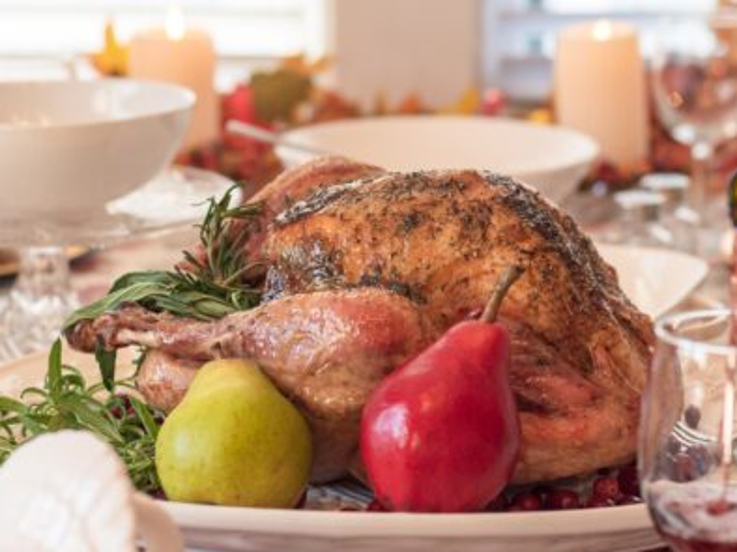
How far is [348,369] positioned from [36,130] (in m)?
0.53

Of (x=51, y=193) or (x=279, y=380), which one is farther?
(x=51, y=193)

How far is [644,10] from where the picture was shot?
3.16 m

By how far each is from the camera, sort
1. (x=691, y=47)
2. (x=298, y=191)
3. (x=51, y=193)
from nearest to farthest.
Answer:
(x=298, y=191), (x=51, y=193), (x=691, y=47)

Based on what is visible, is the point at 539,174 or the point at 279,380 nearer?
the point at 279,380

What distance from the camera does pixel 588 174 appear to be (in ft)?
7.12

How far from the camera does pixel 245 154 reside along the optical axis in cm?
218

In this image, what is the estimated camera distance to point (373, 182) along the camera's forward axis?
3.82 ft

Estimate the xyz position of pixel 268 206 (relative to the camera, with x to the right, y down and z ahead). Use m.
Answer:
(-0.06, -0.04, 1.23)

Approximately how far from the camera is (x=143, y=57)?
2.14 metres

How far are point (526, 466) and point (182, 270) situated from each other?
298 millimetres

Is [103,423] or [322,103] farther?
[322,103]

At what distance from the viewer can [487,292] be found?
1.08 m

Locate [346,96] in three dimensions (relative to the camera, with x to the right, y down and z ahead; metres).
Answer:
(-0.03, -0.29, 3.10)

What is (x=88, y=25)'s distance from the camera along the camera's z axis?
3.21 m

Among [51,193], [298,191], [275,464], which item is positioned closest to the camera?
[275,464]

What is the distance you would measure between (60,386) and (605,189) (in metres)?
1.15

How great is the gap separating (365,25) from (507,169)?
126 centimetres

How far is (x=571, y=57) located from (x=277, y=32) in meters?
1.04

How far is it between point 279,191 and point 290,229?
0.09 meters

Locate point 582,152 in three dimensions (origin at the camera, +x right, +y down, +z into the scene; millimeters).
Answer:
(205, -118, 1831)

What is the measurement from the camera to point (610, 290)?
1.14 meters

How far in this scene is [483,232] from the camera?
43.1 inches
